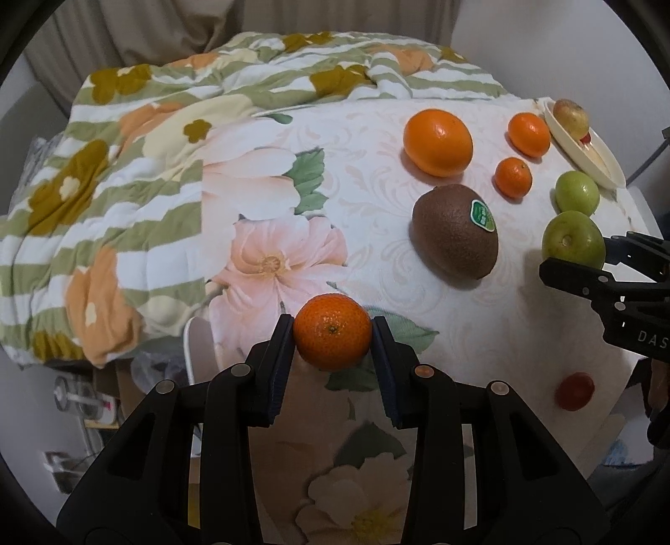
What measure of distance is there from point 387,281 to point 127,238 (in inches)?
18.79

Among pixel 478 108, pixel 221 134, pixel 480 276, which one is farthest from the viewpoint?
pixel 478 108

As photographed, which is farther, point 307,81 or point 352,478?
point 307,81

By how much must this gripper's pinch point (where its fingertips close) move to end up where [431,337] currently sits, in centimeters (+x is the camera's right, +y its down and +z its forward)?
(5.8, 1.3, 0.9)

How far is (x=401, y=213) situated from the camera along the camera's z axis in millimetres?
178

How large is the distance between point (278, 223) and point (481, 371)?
0.539ft

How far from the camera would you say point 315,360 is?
0.102m

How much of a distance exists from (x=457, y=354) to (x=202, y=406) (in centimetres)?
13.7

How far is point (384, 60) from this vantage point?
1.920ft

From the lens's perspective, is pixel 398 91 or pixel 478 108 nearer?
pixel 478 108

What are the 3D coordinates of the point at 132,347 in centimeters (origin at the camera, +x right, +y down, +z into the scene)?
(-37.8, 17.0, 35.5)

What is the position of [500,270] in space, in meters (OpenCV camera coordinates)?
(0.122, 0.010, 0.160)

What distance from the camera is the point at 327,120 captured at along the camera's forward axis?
0.740 ft

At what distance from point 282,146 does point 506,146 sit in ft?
0.806

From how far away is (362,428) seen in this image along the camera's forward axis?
11.7 centimetres

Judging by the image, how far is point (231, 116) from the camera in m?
0.498

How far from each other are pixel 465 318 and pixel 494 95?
0.919 m

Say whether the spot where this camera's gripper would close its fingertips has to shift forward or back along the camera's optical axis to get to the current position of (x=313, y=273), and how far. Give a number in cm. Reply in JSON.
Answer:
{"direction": "forward", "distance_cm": 2.6}

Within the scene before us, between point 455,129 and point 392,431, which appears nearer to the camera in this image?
point 392,431

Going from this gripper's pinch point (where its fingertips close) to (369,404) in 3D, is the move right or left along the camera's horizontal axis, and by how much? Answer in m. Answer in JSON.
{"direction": "right", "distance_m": 0.020}

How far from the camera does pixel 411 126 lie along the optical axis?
0.172 m

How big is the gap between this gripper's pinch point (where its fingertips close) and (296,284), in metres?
0.036

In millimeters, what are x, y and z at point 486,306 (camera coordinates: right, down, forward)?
(102, 33, 148)

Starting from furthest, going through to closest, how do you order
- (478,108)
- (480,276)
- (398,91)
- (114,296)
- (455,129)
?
(398,91) → (114,296) → (478,108) → (455,129) → (480,276)

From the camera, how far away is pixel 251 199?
180 mm

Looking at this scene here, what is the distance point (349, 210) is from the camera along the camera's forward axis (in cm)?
17.8

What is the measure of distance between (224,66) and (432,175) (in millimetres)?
767
